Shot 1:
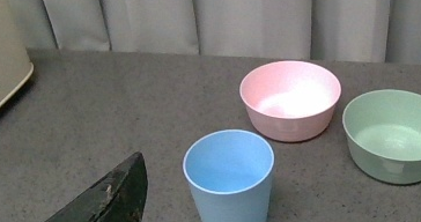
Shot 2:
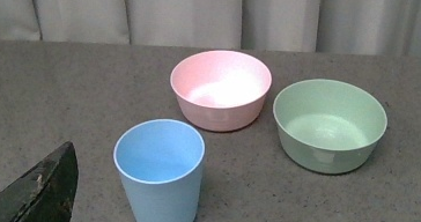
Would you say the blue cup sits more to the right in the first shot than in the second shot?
Yes.
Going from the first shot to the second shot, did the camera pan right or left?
Right.
